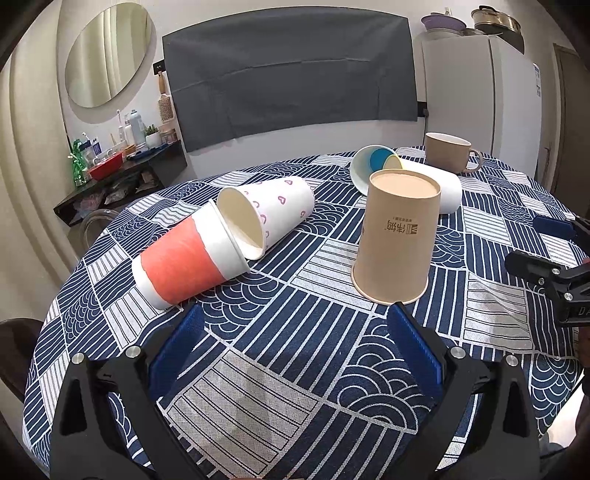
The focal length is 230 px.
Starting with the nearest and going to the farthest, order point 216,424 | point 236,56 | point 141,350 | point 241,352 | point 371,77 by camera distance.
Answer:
point 141,350, point 216,424, point 241,352, point 236,56, point 371,77

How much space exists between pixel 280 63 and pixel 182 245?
96.7 cm

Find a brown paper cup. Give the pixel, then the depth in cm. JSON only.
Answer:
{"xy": [397, 236], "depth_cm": 13.4}

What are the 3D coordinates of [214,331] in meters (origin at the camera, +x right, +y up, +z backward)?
(-0.064, -0.072, -0.162)

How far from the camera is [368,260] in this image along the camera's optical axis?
0.526ft

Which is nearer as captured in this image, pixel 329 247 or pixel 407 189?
pixel 407 189

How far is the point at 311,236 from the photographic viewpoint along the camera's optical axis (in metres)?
0.250

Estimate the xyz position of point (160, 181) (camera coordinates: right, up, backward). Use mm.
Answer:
(-479, 211, -697)

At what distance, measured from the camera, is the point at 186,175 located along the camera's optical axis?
0.984 metres

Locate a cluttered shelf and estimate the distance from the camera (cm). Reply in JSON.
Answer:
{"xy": [122, 170], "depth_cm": 65.6}

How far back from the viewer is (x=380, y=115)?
93.6 centimetres

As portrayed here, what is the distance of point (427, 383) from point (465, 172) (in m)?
0.447

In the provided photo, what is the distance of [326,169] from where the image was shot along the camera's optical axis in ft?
1.392

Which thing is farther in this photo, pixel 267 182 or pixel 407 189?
pixel 267 182

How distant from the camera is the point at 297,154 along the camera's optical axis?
1.006m

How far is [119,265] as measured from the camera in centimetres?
25.0

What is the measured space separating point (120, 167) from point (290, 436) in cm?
101.5

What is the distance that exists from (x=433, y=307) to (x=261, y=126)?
3.204ft

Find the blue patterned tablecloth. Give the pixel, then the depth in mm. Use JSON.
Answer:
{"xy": [259, 370], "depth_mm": 133}

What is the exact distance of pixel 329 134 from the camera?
972 mm
